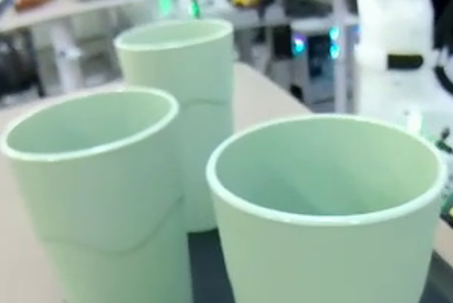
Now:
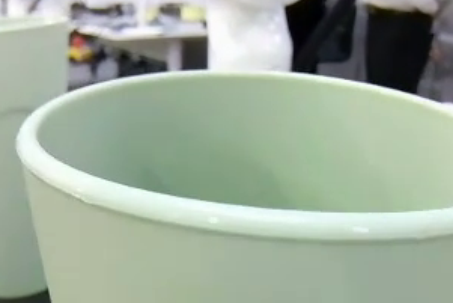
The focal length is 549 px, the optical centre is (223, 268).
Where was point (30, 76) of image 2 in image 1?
[204, 79]
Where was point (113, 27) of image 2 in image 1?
out of view
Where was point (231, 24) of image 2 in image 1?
out of view
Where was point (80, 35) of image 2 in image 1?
out of view
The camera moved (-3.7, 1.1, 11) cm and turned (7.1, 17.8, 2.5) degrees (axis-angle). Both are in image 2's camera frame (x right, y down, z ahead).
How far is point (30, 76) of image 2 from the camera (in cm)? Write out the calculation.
In image 1: (204, 79)
Lens distortion: too large to triangulate
Depth ≈ 24.7 cm
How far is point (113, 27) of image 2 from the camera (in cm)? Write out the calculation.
In image 1: out of view, so can't triangulate
Depth ≈ 202.4 cm
